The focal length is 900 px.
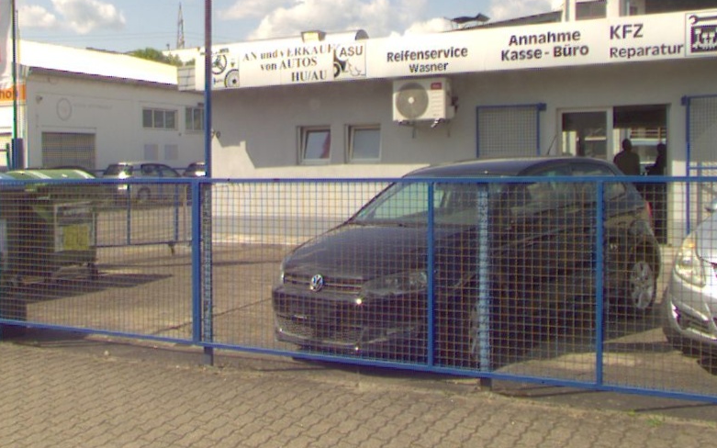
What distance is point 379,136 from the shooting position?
1597 cm

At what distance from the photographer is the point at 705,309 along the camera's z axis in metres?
5.95

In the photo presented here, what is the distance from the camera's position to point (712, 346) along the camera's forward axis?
19.8ft

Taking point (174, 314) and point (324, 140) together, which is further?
point (324, 140)

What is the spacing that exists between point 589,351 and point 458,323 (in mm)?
1384

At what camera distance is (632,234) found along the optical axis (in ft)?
16.8

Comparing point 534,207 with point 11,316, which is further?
point 11,316

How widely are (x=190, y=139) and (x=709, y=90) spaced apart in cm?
2674

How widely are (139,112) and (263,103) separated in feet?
62.1

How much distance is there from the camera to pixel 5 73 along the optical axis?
12503mm

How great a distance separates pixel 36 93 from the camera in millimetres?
29004

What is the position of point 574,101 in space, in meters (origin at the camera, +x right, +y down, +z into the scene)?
(3.28, -1.84, 14.43)

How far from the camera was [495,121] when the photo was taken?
48.9 feet

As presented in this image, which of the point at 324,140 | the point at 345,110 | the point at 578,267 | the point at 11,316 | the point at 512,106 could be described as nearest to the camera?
the point at 578,267

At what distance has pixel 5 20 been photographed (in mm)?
12421

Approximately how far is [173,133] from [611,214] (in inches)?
1285

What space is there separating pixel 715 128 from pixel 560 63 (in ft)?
7.60

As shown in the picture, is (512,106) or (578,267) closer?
(578,267)

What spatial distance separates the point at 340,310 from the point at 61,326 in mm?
3606

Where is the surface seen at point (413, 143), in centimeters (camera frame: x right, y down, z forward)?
(89, -132, 1552)

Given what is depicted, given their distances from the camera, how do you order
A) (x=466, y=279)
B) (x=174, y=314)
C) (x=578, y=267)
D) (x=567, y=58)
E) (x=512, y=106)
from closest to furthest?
(x=578, y=267) < (x=466, y=279) < (x=174, y=314) < (x=567, y=58) < (x=512, y=106)

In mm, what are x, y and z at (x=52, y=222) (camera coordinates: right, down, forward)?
(-3788, -13, 10800)

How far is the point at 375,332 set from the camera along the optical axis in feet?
19.7
